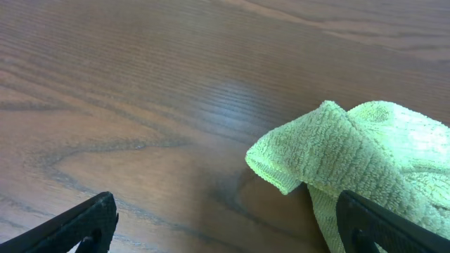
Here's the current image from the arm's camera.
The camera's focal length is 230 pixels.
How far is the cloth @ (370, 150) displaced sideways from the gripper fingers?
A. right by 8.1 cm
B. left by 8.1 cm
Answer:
A
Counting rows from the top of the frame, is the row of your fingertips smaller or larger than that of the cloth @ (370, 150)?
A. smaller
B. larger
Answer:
B
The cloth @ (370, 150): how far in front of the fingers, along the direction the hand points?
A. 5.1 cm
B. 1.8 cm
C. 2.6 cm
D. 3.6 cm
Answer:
D
